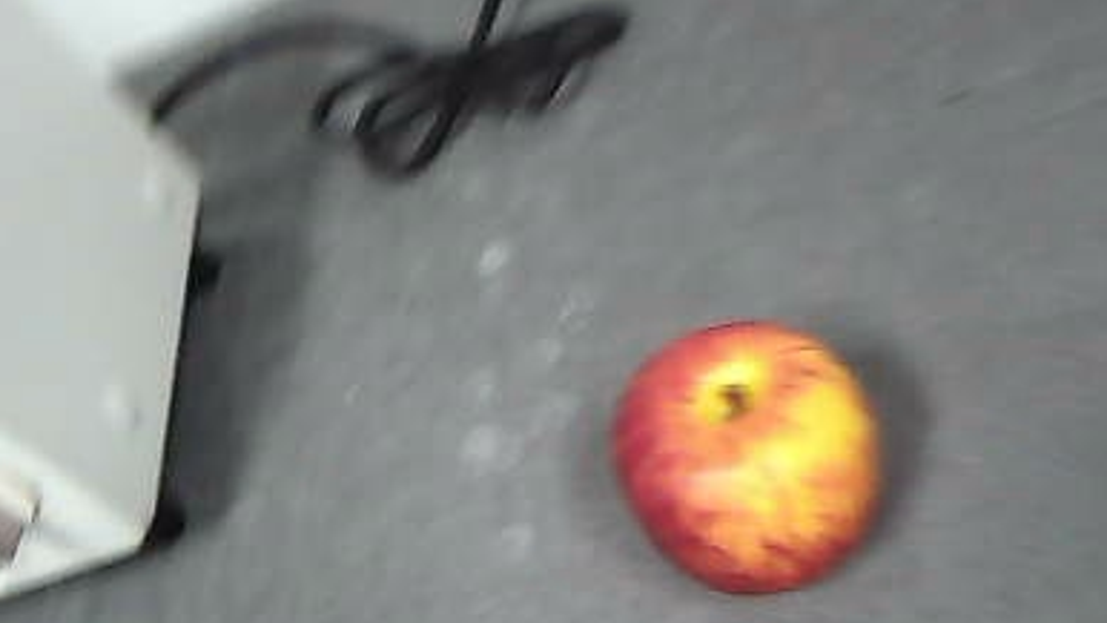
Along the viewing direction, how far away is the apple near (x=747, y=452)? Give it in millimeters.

~352 mm

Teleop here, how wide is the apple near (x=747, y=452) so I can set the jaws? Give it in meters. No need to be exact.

~0.07 m

